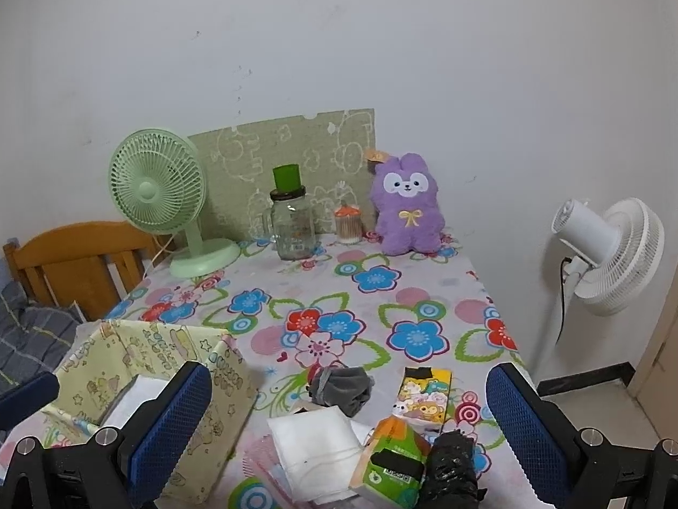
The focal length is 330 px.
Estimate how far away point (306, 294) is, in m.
0.546
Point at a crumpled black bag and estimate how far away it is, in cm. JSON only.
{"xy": [451, 483], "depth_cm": 20.8}
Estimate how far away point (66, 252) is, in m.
0.815
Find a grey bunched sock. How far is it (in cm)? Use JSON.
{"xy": [343, 387], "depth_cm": 31.8}
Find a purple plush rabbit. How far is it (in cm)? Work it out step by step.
Location: (408, 206)
Edge pixels: (376, 210), (437, 201)
Span in the image = sqrt((437 - 376)**2 + (210 - 201)**2) = 62 px
True span ~ 12.5 cm
Distance = focal length * true span / span in the image = 330 * 12.5 / 62 = 66.5 cm
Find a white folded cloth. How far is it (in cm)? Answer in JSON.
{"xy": [313, 440], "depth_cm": 25.0}
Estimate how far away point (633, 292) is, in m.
0.483
